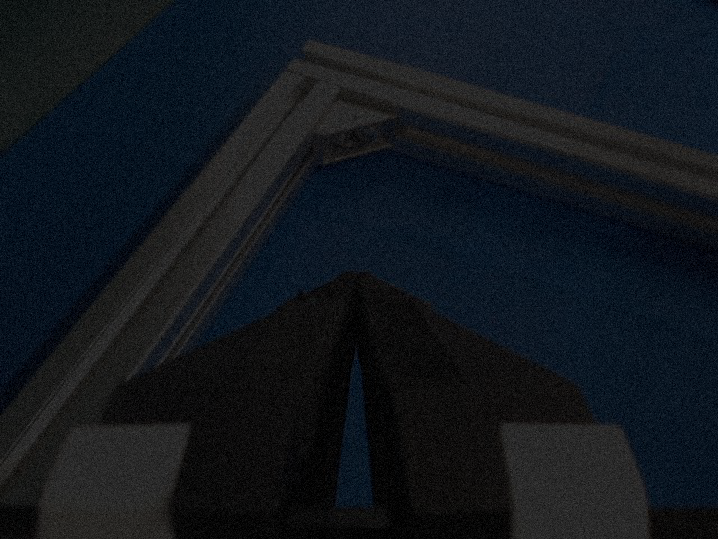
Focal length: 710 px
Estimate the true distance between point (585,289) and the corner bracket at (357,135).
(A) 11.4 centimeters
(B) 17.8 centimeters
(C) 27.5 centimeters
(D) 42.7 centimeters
(A) 11.4 centimeters
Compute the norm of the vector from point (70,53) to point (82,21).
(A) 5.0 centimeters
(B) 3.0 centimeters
(B) 3.0 centimeters
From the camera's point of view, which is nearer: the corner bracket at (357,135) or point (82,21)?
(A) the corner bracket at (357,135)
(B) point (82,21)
(A) the corner bracket at (357,135)
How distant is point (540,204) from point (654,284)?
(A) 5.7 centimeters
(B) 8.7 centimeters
(A) 5.7 centimeters
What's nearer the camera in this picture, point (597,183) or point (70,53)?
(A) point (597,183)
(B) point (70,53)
(A) point (597,183)
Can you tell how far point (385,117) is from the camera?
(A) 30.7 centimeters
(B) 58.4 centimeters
(A) 30.7 centimeters
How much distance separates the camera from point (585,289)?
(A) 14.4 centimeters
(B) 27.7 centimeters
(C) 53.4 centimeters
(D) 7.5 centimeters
(B) 27.7 centimeters
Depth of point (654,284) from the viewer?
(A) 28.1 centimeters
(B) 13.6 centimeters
(A) 28.1 centimeters
